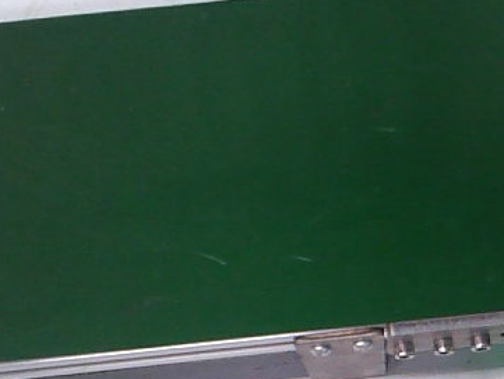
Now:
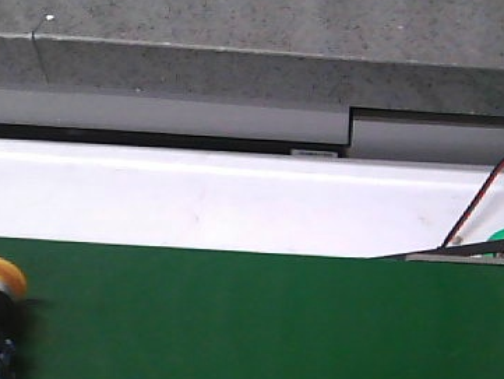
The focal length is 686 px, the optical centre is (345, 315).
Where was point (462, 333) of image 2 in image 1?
[432, 85]
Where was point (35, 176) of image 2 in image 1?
out of view
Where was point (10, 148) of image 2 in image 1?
out of view
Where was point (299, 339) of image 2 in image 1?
[222, 129]
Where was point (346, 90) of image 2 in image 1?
out of view
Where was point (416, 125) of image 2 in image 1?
out of view
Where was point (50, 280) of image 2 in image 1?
out of view
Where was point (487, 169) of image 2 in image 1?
out of view
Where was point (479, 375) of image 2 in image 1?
[458, 141]
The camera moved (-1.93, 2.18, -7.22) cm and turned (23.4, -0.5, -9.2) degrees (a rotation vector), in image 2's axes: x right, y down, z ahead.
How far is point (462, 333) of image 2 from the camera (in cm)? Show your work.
Match in image 1: (432, 85)
Lens distortion: small
Corrected for the turn = (432, 85) rotated by (-23.4, 0.5, 9.2) degrees = (446, 389)
Shift in y = 389 - 333 = 56 px
Pixels from centre = 389 - 315 = 74 px
Depth = (focal length * move down - pixels from centre * move ahead) / shift = (686 * 2.18 - 74 * (-7.22)) / 56 = (1495.48 - (-534.28)) / 56 = 2029.76 / 56 = 36.2 cm
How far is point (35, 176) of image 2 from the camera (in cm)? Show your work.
Match in image 1: out of view, so can't triangulate
Estimated depth: about 52.5 cm
